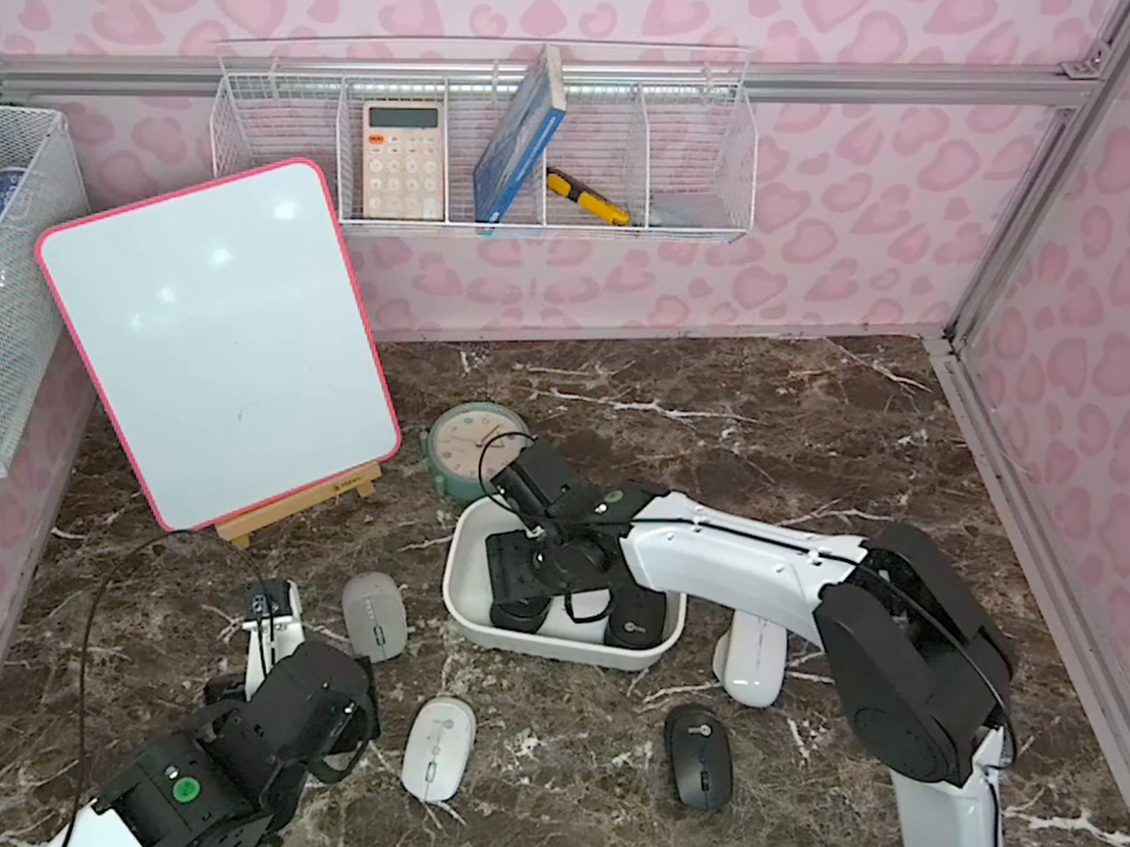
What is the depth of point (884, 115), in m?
1.03
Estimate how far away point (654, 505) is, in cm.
68.8
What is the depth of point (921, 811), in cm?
58.4
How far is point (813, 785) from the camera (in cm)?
85.0
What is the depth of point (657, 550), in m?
0.65
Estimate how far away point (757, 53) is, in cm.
97.3
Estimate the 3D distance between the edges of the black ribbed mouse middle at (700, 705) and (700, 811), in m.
0.10
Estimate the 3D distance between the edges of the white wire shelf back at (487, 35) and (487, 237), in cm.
21.7
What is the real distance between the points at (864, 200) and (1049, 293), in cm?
25.0
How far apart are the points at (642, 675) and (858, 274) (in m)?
0.64
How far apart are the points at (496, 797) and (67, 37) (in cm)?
89.3
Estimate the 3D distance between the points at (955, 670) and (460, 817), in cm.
48.7
